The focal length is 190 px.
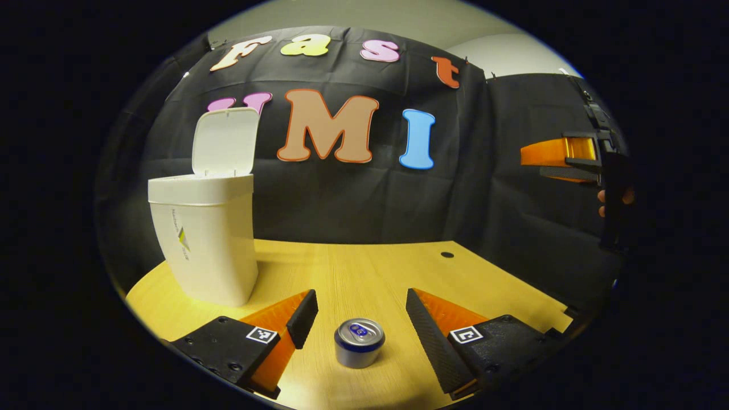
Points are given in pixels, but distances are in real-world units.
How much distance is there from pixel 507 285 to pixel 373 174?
2.025 ft

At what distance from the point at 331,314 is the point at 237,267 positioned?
0.662 feet

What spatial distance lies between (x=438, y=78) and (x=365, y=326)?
0.990 m

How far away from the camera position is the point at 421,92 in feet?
1.899

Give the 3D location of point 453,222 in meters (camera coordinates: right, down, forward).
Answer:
(0.387, 0.077, 0.716)

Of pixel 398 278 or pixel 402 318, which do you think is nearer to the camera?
pixel 402 318

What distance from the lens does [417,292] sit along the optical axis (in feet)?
0.424

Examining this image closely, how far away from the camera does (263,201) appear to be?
577mm

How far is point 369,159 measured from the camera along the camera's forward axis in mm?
625

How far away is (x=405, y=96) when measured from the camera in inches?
22.56

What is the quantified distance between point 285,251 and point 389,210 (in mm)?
415

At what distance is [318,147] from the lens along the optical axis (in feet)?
1.852

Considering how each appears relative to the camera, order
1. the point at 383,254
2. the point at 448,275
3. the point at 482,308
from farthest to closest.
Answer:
1. the point at 383,254
2. the point at 448,275
3. the point at 482,308

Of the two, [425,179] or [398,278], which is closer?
[398,278]

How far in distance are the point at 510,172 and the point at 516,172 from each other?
0.125ft

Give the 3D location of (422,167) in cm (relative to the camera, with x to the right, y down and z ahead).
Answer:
(22.8, -17.7, 66.6)

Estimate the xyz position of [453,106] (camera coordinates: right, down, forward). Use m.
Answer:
(0.406, -0.520, 0.623)

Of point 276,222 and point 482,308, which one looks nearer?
point 482,308

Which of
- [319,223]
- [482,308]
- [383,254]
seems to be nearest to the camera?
[482,308]

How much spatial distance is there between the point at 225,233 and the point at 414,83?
83.8 cm

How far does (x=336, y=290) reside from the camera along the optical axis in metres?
0.364

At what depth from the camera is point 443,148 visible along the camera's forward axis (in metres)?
0.663

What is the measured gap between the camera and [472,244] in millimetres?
688
